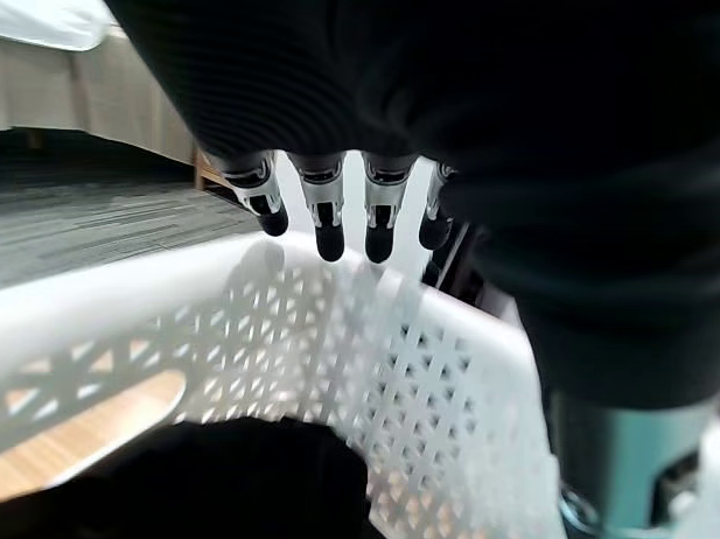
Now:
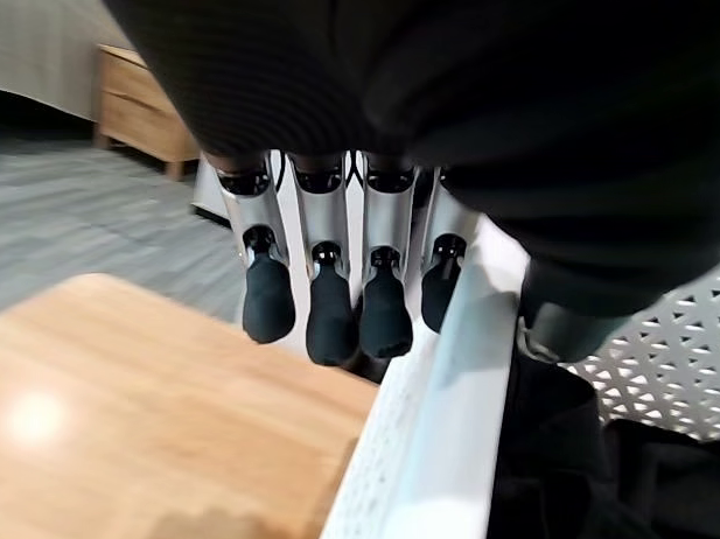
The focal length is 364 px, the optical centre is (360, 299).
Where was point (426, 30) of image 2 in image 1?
on the gripper
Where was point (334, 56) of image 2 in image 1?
on the gripper
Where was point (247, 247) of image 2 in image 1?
moved
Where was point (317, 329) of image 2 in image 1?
moved
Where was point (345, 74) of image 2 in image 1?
on the gripper
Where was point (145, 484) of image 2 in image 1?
out of view
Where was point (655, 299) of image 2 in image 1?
on the gripper
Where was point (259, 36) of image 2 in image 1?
on the gripper
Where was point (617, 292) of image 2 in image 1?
on the gripper
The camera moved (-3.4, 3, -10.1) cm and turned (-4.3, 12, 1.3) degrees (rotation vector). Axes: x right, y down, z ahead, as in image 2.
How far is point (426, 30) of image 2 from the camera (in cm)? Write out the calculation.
In image 1: it moves with the camera, so can't triangulate
Depth ≈ 5.0 cm
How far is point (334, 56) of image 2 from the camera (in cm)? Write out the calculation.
In image 1: it moves with the camera, so can't triangulate
Depth ≈ 5.8 cm
